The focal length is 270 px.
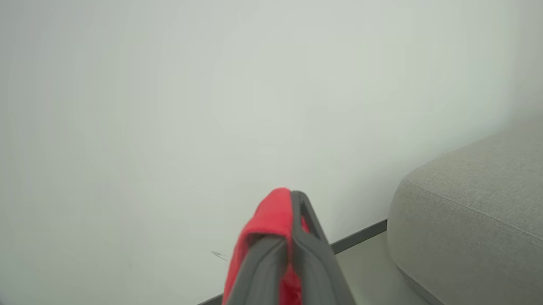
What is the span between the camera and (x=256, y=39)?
0.634 meters

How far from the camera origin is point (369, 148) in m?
0.817

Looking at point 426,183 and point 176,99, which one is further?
point 176,99

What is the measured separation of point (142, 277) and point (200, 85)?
513 mm

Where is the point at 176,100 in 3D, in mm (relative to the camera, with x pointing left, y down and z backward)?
(212, -116, -623)

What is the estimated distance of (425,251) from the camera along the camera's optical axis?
52.2cm

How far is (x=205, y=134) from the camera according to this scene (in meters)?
0.660

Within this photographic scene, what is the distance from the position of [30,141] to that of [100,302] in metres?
0.425

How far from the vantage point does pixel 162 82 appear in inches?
23.85

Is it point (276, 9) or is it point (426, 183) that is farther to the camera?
point (276, 9)

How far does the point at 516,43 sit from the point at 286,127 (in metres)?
0.927

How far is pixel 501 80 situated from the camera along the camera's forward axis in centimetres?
91.2

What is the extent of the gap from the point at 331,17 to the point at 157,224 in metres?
0.677

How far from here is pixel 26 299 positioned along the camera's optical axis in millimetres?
624

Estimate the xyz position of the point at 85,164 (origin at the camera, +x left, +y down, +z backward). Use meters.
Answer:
(0.403, 0.026, -0.602)

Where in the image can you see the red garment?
(266, 217)

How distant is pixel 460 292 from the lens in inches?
17.82

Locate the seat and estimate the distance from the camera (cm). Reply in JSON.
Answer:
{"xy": [490, 234], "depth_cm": 38.8}

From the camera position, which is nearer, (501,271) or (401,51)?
(501,271)
